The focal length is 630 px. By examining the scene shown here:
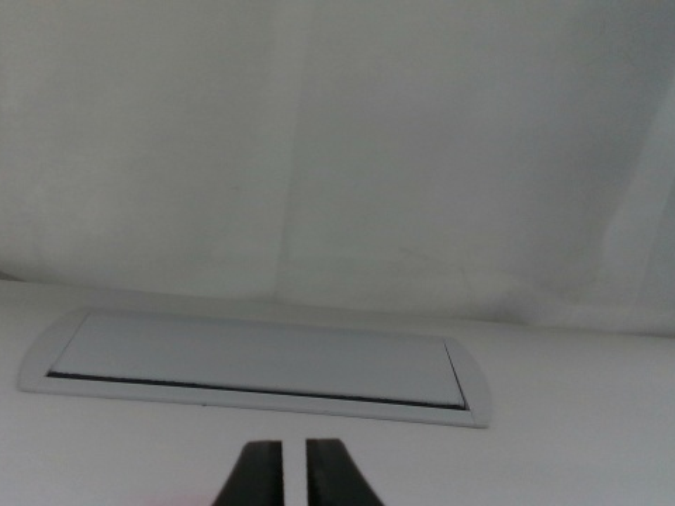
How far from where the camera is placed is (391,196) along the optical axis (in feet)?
1.742

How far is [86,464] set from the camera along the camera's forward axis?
1.180 ft

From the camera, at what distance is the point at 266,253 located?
0.556 metres

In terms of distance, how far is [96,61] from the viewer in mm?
479

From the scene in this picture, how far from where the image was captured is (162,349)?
1.574 ft

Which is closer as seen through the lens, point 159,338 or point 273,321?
point 159,338

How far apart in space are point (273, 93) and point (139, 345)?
8.59 inches

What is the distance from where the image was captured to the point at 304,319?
55.4 cm

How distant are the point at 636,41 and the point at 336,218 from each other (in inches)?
10.24

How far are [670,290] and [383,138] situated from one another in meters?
0.300

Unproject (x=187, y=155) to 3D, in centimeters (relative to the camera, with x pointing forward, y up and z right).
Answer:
(51.3, 7.9, -12.2)

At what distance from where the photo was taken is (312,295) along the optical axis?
576 mm

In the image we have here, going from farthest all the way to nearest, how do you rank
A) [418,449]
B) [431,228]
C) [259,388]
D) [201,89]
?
[431,228]
[201,89]
[259,388]
[418,449]

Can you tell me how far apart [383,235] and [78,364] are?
26.3 cm

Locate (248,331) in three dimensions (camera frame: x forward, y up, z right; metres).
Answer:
(0.518, -0.064, -0.073)

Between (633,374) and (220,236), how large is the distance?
35.5cm

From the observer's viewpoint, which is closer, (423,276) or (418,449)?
(418,449)

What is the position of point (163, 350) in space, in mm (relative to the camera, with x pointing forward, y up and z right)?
(478, -74, -132)

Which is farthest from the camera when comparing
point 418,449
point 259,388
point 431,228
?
point 431,228

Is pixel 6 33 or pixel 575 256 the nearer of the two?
pixel 6 33

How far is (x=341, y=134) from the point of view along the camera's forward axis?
1.654ft

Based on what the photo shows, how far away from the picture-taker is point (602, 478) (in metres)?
0.399

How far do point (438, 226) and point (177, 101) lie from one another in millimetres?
236
